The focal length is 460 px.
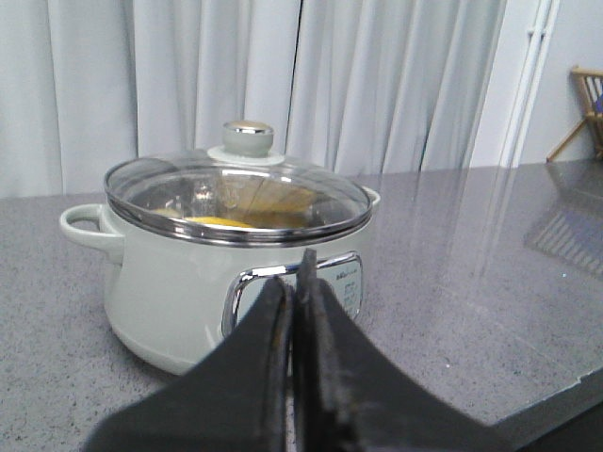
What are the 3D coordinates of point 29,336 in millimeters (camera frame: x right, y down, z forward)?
(-246, 119, 420)

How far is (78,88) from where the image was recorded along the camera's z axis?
718mm

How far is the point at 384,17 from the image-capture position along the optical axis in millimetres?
945

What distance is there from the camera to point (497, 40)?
3.643ft

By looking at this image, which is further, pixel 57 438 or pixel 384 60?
pixel 384 60

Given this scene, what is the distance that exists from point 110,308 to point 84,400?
0.07 m

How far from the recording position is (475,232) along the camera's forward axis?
77.7 centimetres

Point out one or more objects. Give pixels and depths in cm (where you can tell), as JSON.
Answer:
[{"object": "corn", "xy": [218, 221]}, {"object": "wooden rack", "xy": [589, 104], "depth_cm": 135.5}]

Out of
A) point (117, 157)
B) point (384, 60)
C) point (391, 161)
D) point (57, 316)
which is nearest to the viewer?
point (57, 316)

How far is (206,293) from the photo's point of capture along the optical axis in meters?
0.34

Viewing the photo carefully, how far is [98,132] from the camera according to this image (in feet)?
2.48

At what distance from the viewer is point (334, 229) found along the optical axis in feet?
1.16

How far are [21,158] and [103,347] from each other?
44.2 centimetres

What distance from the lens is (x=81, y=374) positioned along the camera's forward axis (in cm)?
38.3

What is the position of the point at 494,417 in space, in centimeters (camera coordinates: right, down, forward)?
(15.6, 17.3, 37.9)

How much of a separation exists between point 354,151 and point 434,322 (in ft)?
1.90

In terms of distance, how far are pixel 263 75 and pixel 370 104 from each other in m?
0.26

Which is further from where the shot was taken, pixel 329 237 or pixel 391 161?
pixel 391 161
